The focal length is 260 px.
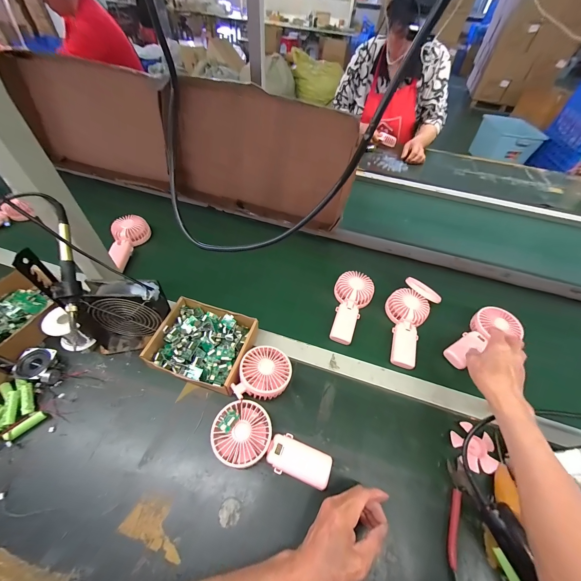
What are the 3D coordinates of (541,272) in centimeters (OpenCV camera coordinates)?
(96.0, -6.9, 98.3)

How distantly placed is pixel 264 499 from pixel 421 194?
1129 mm

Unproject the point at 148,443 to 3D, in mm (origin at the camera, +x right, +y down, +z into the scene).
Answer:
(-222, 240, 403)

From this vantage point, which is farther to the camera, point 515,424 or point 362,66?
point 362,66

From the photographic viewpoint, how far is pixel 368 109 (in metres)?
1.158

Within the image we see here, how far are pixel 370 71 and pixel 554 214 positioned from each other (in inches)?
35.56

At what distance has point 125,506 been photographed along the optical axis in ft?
1.160

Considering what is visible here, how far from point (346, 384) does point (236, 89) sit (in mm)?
698

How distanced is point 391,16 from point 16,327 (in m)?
1.387

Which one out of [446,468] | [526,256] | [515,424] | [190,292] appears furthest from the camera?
[526,256]

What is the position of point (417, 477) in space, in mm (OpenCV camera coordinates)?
(198, 292, 401)

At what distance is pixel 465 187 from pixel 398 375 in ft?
2.865

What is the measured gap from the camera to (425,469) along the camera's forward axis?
1.337 feet

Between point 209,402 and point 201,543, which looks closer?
point 201,543

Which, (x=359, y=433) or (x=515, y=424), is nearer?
(x=515, y=424)

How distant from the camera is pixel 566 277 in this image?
36.95 inches

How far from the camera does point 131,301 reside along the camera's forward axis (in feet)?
1.423

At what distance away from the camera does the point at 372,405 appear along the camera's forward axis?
45.8 centimetres

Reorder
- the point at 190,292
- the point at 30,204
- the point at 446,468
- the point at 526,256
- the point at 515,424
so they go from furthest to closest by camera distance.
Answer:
the point at 526,256 > the point at 190,292 > the point at 446,468 > the point at 30,204 > the point at 515,424

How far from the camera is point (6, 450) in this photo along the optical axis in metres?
0.377

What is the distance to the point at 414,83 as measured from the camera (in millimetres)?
1069

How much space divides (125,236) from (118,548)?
59.5 cm

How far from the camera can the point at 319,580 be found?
0.284m
